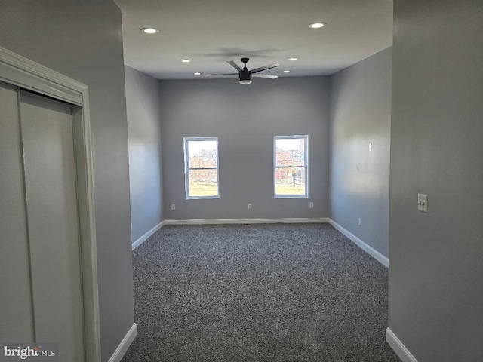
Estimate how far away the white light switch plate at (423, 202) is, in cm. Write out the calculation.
Opposite edges: (422, 193), (422, 211)
Real size: about 11.6 cm
Size in pixels = 211 - 193 = 18 px
Focal length: about 350 px
Depth = focal length * real size / size in pixels = 350 * 11.6 / 18 = 225.6 cm
